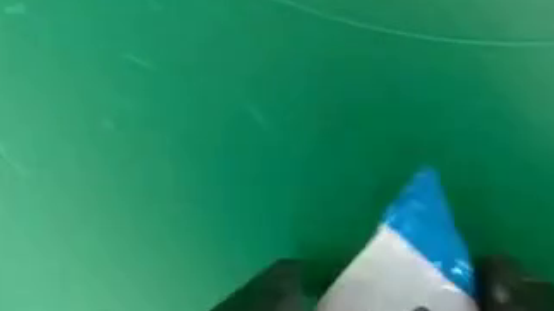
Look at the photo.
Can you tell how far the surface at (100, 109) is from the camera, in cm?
10.8 cm

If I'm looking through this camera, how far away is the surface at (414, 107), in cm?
9.5 cm

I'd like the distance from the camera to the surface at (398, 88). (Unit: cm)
9.5 cm

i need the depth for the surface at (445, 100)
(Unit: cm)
9.3 cm

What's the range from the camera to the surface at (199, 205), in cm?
10.7 cm

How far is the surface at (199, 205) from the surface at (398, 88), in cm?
4.3 cm

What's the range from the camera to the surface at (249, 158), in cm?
10.3 cm

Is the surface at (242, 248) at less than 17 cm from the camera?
yes

